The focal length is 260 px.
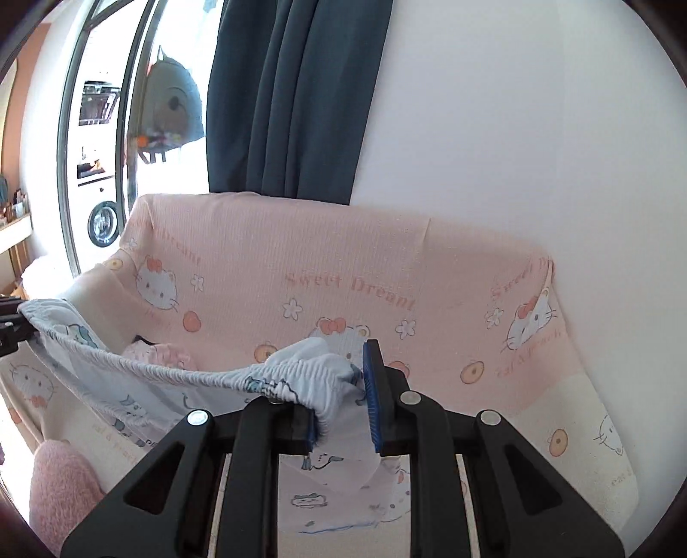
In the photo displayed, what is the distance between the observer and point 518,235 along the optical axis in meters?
0.615

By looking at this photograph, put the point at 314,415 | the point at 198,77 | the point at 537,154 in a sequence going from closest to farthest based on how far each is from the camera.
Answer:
the point at 314,415
the point at 537,154
the point at 198,77

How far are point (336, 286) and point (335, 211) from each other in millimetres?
178

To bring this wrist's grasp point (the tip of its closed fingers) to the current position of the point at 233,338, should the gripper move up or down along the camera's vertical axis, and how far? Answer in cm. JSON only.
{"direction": "down", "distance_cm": 11.7}

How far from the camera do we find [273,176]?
2.255 feet

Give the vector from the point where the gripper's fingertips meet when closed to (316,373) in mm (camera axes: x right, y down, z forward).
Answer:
(-11, -3, -35)

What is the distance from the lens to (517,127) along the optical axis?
497 millimetres

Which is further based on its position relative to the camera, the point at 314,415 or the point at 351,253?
the point at 351,253

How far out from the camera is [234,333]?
67.1cm

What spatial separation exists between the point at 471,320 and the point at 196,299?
2.446 ft

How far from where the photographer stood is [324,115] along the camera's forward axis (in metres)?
0.612

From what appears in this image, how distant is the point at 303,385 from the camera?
3.38 inches

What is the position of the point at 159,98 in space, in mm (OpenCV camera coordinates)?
(-767, -768, 693)

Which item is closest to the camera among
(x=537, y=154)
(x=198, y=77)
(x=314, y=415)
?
(x=314, y=415)

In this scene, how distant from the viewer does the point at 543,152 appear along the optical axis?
0.477 m

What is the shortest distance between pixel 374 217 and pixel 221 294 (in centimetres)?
44.4

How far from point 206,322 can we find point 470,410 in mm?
751

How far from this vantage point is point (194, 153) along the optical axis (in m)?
0.821

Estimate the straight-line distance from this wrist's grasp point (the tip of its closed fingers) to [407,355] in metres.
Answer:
0.563

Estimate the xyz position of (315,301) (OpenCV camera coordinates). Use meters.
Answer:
(-0.066, 0.044, 0.640)

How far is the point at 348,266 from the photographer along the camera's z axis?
2.030 ft

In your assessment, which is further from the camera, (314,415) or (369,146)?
(369,146)

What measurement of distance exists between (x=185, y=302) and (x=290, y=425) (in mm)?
743

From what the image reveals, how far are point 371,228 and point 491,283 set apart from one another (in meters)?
0.338

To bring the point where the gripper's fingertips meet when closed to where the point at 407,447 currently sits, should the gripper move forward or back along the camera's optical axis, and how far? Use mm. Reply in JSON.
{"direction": "back", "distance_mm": 66}

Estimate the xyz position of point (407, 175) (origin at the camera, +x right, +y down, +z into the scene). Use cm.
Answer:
(17.0, -28.3, 64.4)

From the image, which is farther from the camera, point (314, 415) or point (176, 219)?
point (176, 219)
